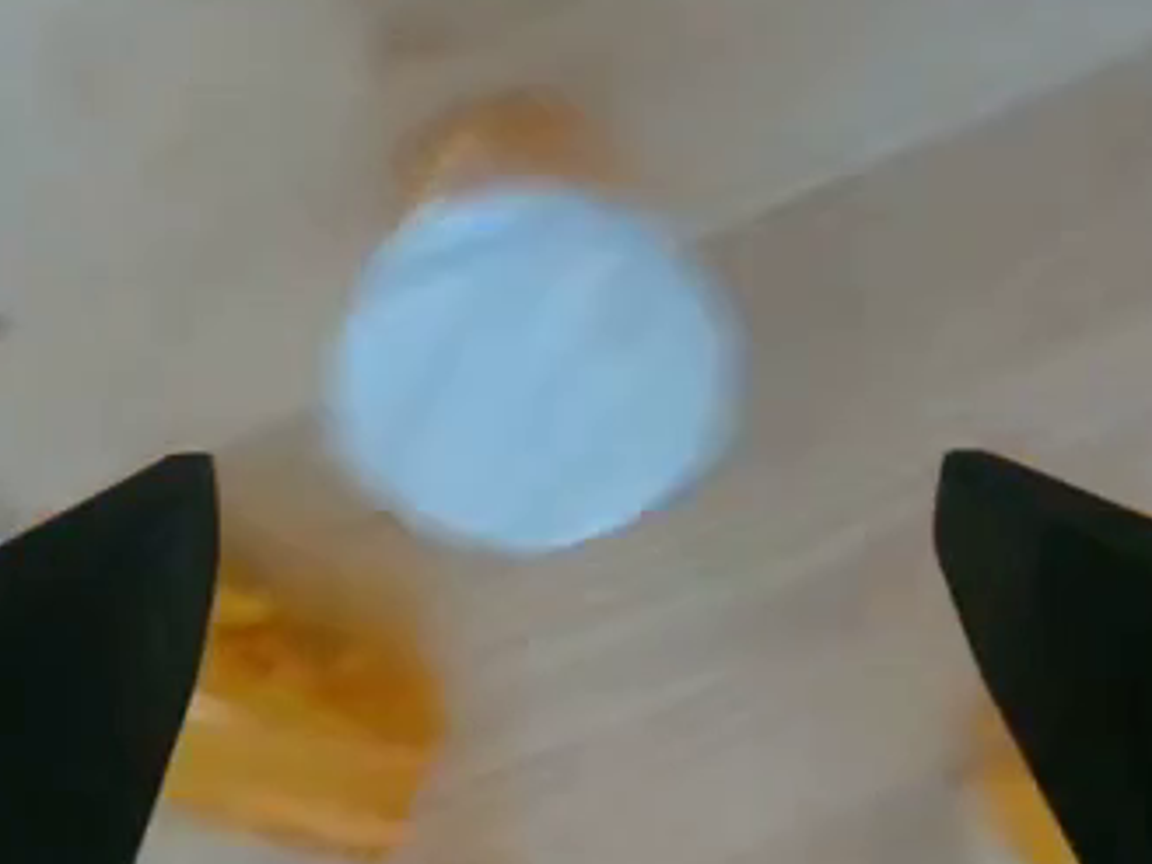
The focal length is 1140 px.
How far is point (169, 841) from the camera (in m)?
0.246
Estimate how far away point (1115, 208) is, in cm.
19.7
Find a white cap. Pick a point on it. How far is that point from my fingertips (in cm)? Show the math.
Where the fingertips would meet: pixel (586, 509), depth ≈ 11.0 cm
White cap: pixel (537, 341), depth ≈ 12.9 cm
Ahead = object depth − fingertip depth = 12.9 − 11.0 = 1.9 cm
Right of the fingertips ≈ -0.4 cm
Down from the fingertips ≈ -1.6 cm
Distance = √(ahead² + right² + down²) = √(1.9² + (-0.4)² + (-1.6)²) = 2.5 cm
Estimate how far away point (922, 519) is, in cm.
22.1
